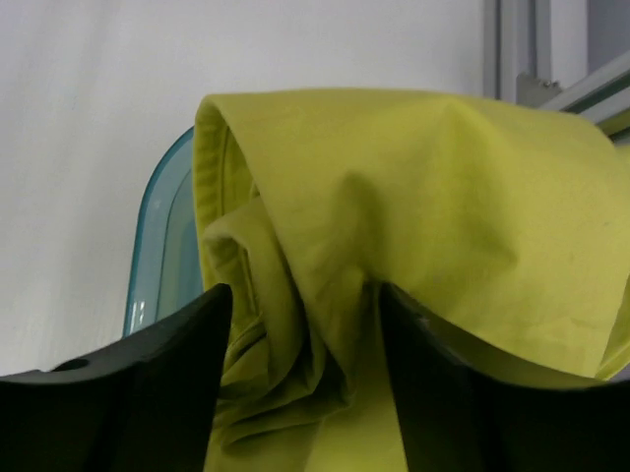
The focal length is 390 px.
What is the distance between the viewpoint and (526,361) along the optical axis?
7.9 cm

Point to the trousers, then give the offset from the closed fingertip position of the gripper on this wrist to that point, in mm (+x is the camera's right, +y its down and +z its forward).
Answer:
(413, 197), offset (41, -36, -2)

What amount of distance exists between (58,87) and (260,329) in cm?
25.3

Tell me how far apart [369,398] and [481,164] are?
100 millimetres

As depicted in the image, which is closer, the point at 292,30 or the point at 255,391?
the point at 255,391

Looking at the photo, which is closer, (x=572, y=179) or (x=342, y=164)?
(x=342, y=164)

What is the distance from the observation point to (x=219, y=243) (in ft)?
0.465

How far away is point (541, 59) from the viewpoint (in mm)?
326

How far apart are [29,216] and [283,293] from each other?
21.8cm

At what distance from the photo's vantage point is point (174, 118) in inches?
11.18

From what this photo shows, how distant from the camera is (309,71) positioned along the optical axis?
0.315 metres

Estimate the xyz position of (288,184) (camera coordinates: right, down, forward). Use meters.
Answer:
(-0.009, -0.019, 0.131)

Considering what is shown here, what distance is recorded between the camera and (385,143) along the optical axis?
145 millimetres

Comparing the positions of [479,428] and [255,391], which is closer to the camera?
[479,428]

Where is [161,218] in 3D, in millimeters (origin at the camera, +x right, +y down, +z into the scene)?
(-76, -10, 191)

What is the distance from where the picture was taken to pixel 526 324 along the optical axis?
157mm

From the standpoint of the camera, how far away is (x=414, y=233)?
0.481 feet
